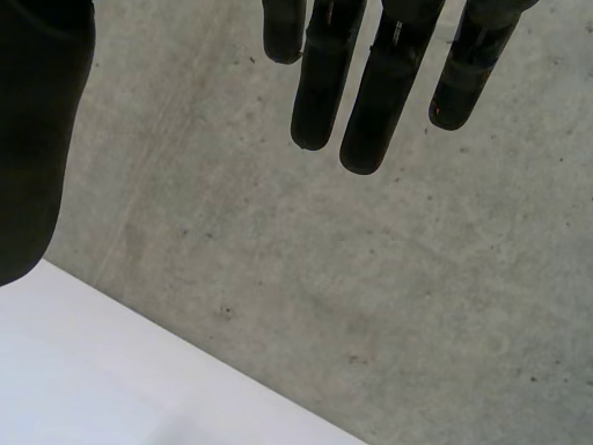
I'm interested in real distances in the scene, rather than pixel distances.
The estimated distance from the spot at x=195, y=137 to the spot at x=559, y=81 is 50.0 centimetres.
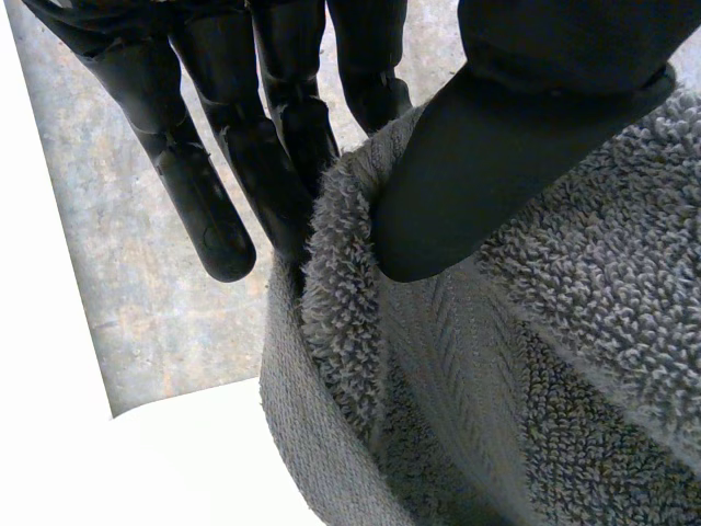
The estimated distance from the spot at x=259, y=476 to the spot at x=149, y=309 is 33.2 centimetres.
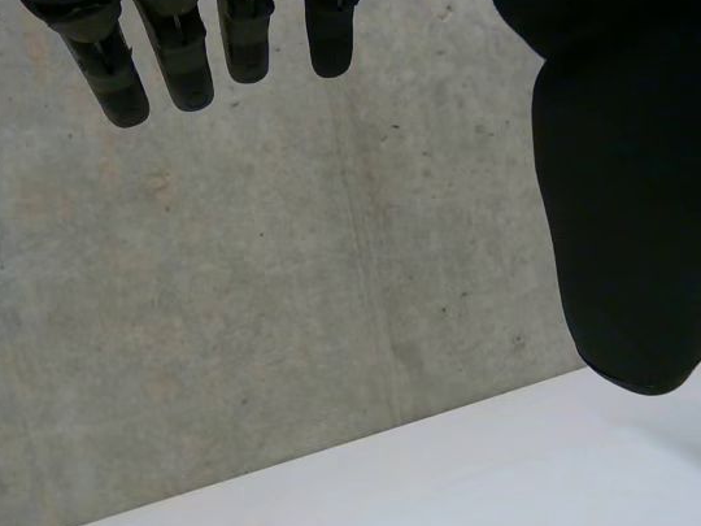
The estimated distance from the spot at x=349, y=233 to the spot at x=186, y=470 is 39.1 centimetres.
